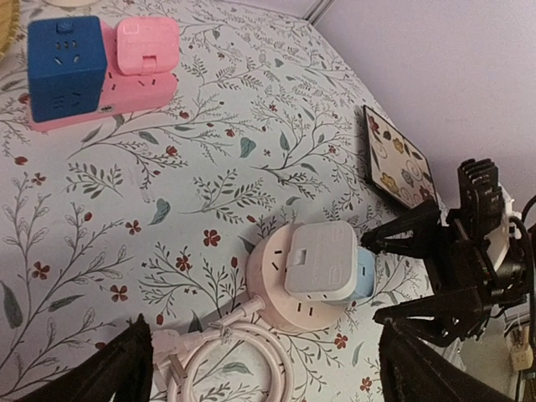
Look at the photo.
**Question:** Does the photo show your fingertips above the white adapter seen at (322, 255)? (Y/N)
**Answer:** N

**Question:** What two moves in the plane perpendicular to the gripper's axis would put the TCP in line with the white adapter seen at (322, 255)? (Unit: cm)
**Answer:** Right: 4.3 cm, then down: 4.5 cm

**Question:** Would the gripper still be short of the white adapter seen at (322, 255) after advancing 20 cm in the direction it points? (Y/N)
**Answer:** N

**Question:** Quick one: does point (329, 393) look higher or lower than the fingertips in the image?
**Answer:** Lower

